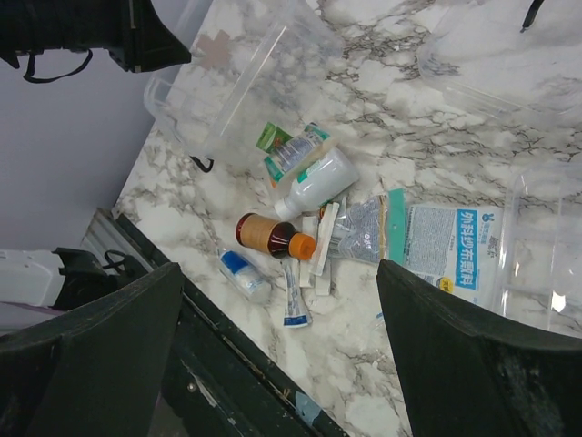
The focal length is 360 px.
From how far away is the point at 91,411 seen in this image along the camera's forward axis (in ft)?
0.267

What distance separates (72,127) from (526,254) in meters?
0.757

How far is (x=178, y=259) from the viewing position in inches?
22.42

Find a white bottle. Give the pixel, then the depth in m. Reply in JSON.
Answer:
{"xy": [318, 182], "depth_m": 0.391}

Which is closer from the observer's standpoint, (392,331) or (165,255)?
(392,331)

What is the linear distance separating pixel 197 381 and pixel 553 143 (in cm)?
48.4

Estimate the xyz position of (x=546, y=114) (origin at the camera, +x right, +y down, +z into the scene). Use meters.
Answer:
(0.226, -0.095, 0.315)

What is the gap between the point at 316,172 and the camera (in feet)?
1.291

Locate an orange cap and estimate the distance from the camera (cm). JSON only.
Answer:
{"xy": [303, 246], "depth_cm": 39.5}

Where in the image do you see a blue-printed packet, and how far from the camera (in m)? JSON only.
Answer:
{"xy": [450, 250], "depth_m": 0.314}

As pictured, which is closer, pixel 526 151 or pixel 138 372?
pixel 138 372

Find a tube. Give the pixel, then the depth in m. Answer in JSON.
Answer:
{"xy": [293, 300], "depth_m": 0.411}

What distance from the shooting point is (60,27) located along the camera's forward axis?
1.153ft

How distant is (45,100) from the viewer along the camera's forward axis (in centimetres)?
63.4

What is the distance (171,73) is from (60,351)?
0.755 meters

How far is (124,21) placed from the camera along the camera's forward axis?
0.383 m

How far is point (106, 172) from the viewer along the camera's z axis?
75.5 centimetres

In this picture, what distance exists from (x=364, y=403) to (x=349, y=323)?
7.7cm

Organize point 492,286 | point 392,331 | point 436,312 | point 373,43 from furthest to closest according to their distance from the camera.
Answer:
point 373,43 → point 492,286 → point 392,331 → point 436,312

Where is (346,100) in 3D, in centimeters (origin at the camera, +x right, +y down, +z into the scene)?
(6.8, -15.1, 45.0)

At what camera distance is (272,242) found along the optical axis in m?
0.409
